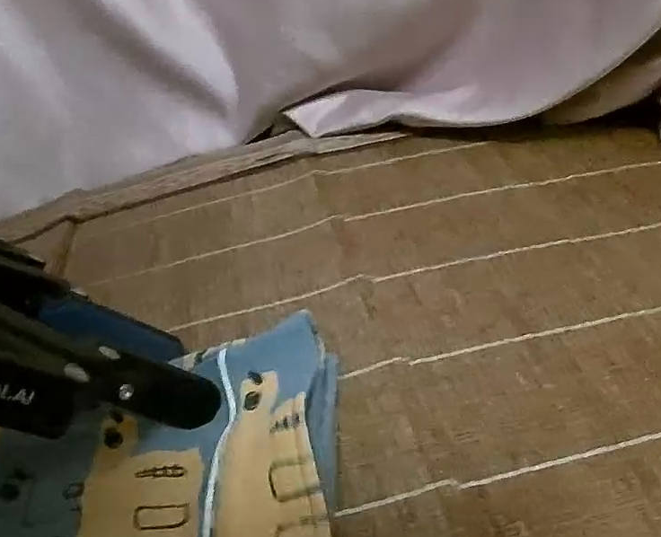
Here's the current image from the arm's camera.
The camera sees the woven mat at [659, 450] at a depth of 173 mm.
As the crow flies, the woven mat at [659, 450] to pixel [642, 206] is 158 mm.
The image puts pixel [629, 141] at a depth of 375 mm.
